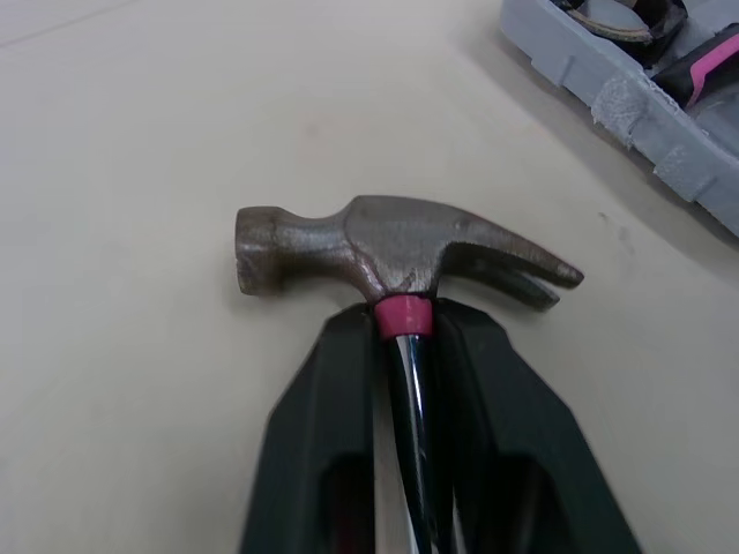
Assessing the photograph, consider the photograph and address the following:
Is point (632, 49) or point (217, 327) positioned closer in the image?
point (217, 327)

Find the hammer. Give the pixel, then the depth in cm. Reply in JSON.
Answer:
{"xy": [393, 244], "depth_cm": 9.8}

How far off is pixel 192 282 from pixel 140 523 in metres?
0.05

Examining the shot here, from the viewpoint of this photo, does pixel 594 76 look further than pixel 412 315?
Yes

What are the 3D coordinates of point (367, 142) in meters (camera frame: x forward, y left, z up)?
(0.137, 0.000, 0.040)

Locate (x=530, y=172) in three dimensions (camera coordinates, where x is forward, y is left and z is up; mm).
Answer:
(133, -47, 30)

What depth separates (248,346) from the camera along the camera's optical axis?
0.333ft

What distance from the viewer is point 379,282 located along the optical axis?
0.10 m

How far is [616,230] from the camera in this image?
123 mm

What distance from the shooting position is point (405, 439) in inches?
3.22

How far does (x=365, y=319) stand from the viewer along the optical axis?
9.0 centimetres

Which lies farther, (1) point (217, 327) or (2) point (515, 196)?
(2) point (515, 196)

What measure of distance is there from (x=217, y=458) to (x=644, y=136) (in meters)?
0.14

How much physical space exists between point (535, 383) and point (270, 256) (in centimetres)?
5.9

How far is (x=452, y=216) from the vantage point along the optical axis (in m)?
0.10

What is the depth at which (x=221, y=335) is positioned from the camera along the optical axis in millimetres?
103

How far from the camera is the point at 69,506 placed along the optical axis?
8.4 centimetres

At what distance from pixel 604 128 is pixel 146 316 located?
5.48 inches
